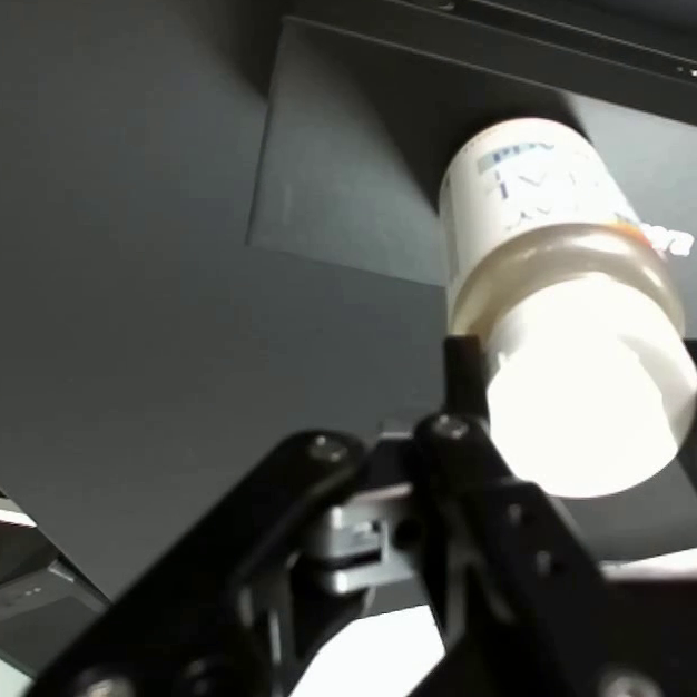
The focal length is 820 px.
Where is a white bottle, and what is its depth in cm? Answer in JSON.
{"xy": [560, 292], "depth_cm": 15.7}
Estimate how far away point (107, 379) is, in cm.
42.6
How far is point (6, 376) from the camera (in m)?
0.42
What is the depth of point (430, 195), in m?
0.25
